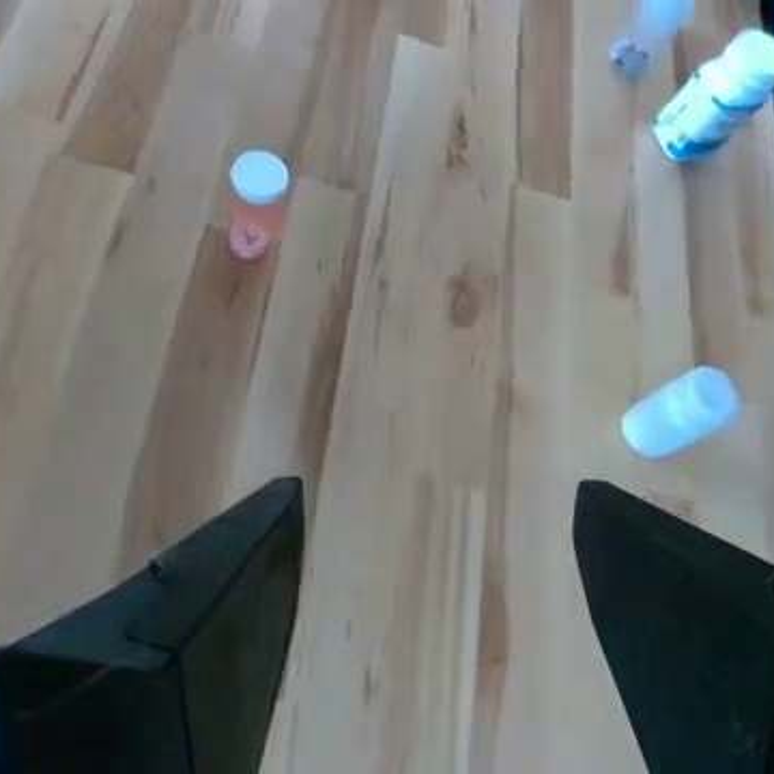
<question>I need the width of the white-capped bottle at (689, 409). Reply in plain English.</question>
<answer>The span of the white-capped bottle at (689, 409) from edge to edge is 3.4cm.</answer>
